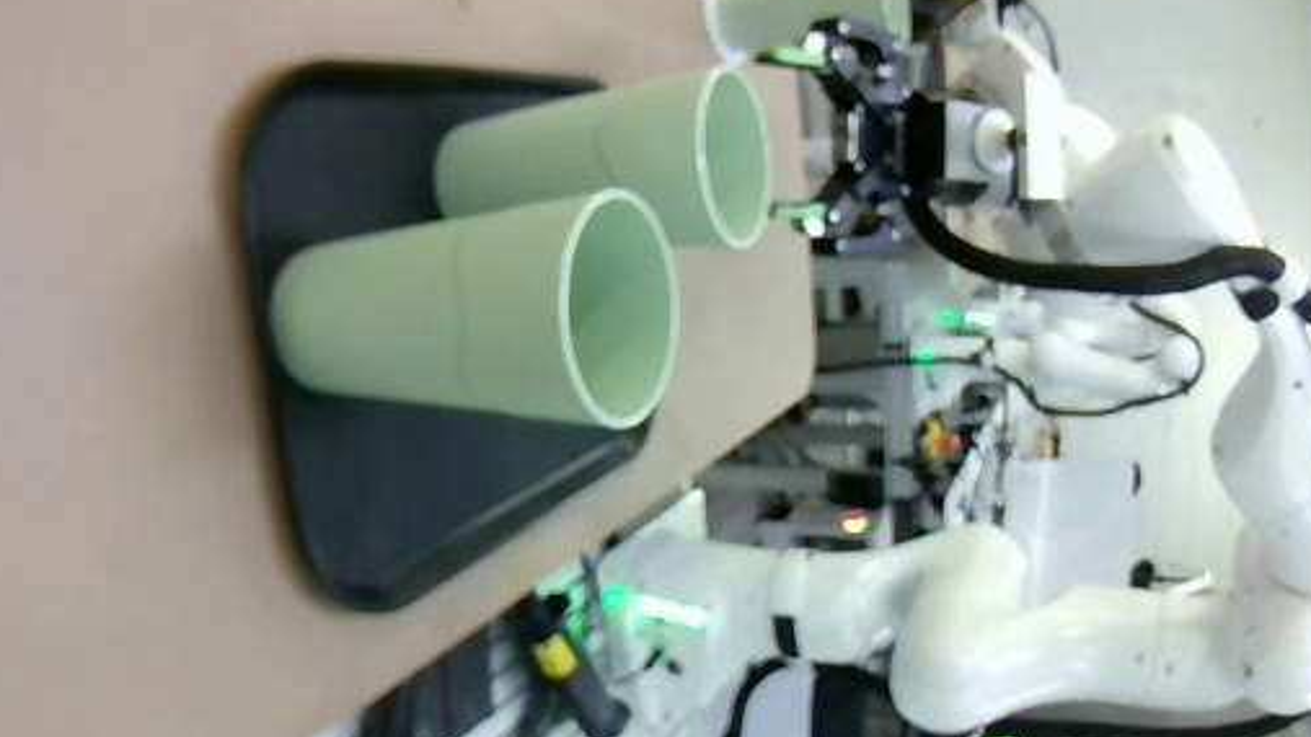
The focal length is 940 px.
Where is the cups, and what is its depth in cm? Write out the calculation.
Position in the image: (477, 303)
Endpoints: (474, 215), (474, 409)
Size in pixels = 409 − 215 = 194 px
True size ≈ 7.2 cm
Distance = focal length × true size ÷ size in pixels = 940 × 7.2 ÷ 194 = 34.9 cm
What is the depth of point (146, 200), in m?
0.33
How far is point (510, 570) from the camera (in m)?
0.55
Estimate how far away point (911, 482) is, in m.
2.36
